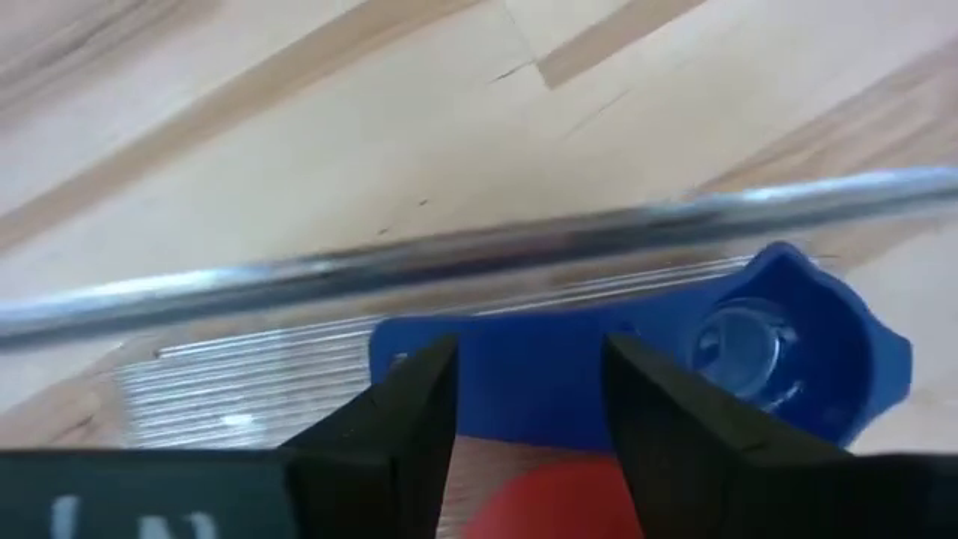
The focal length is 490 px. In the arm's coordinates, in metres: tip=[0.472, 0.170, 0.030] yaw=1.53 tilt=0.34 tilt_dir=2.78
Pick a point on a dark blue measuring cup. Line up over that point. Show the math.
Dark blue measuring cup: pixel (770, 328)
Spot straight below the gripper: (523, 346)
Error right in the image ≈ 0.060 m
Error up in the image ≈ 0.004 m
Image right, in the arm's axes = (cos(yaw), sin(yaw)) = (cos(1.53), sin(1.53)) = (0.041, 0.999)
Image up, in the arm's axes = (-sin(yaw), cos(yaw)) = (-0.999, 0.041)
Move = error right · image right + error up · image up = 0.060 · (0.041, 0.999) + 0.004 · (-0.999, 0.041) = (-0.002, 0.060) m
New position = tip + move = (0.472, 0.170) + (-0.002, 0.060) = (0.470, 0.230) m
Length of the move = √((-0.002)² + 0.060²) = 0.060 m
Lined up already (within 0.02 m)? 0.060 ≥ 0.02, so no
